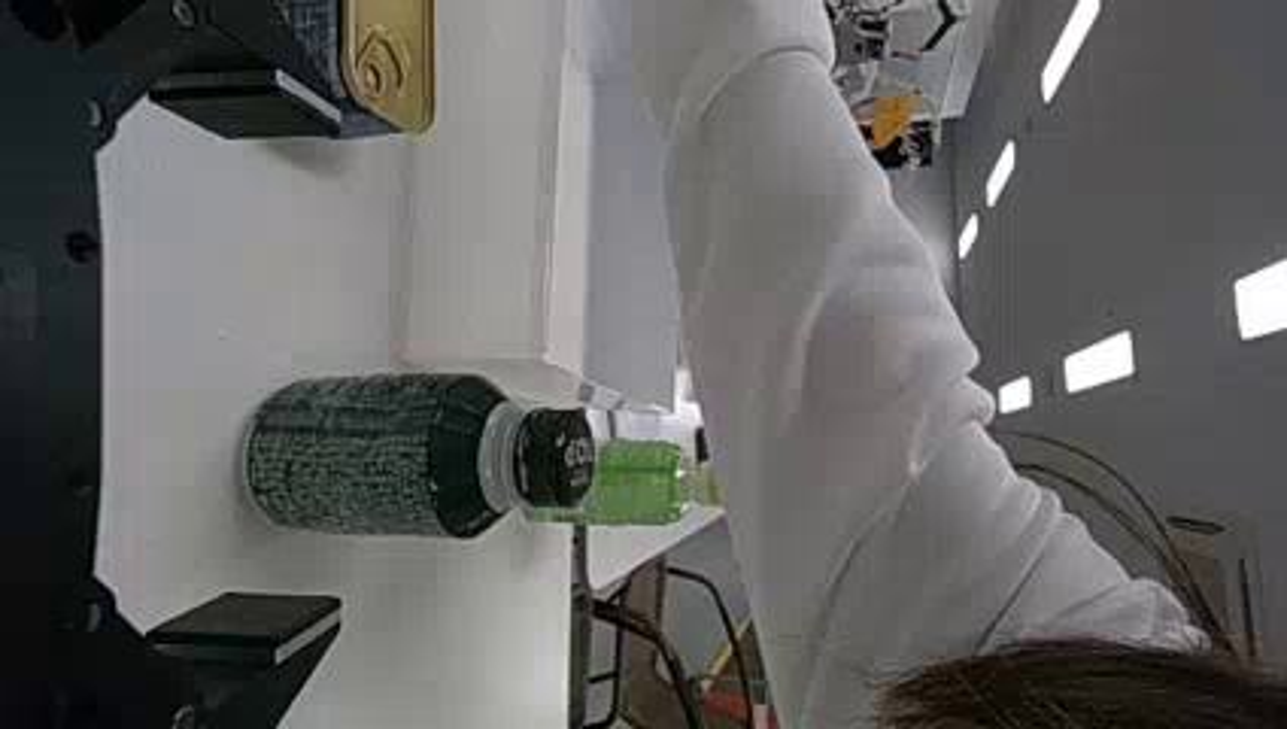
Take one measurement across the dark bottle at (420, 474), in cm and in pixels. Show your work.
Real size ~ 5.8 cm
Endpoints: (420, 375), (420, 533)
Apparent size = 533 - 375 = 158 px
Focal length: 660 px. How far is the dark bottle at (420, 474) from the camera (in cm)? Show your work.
Depth = focal length * real size / apparent size = 660 * 5.8 / 158 = 24.2 cm
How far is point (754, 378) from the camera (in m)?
0.241
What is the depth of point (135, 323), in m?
0.216
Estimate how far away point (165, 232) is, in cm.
22.7
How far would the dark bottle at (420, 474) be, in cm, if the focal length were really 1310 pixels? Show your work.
Depth = focal length * real size / apparent size = 1310 * 5.8 / 158 = 48.1 cm
